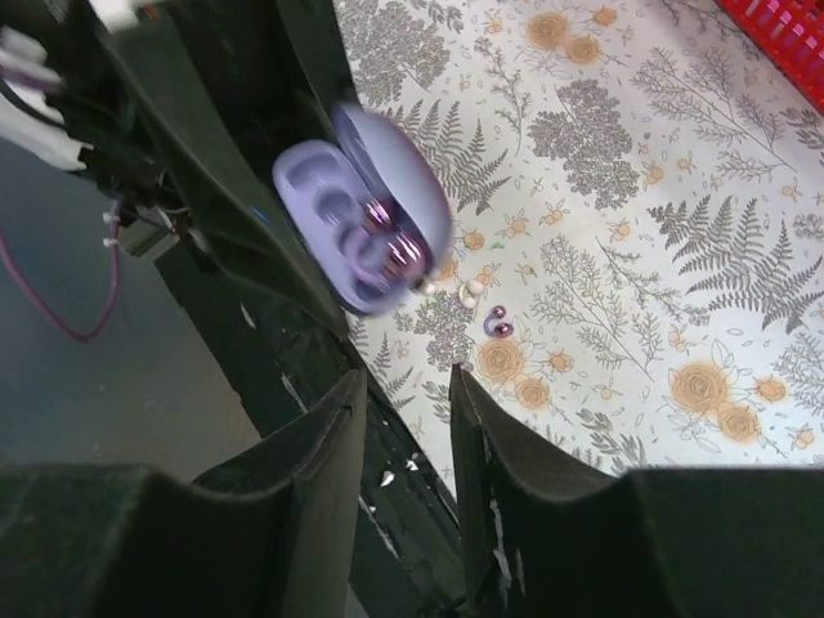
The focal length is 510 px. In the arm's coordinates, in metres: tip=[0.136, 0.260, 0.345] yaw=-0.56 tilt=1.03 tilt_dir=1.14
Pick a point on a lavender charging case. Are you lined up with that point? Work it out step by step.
Lavender charging case: at (325, 180)
Going straight down, the gripper lands at: (483, 386)
Offset right in the picture ≈ -0.032 m
Offset up in the picture ≈ 0.067 m
Picture right, in the arm's axes = (cos(yaw), sin(yaw)) = (cos(-0.56), sin(-0.56)) = (0.847, -0.531)
Picture up, in the arm's axes = (-sin(yaw), cos(yaw)) = (0.531, 0.847)
Move = offset right * picture right + offset up * picture up = -0.032 * (0.847, -0.531) + 0.067 * (0.531, 0.847) = (0.008, 0.074) m
Goal = tip + move = (0.136, 0.260) + (0.008, 0.074) = (0.144, 0.334) m
Distance to move = sqrt(0.008^2 + 0.074^2) = 0.074 m
Lined up (within 0.02 m)? 0.074 >= 0.02, so no
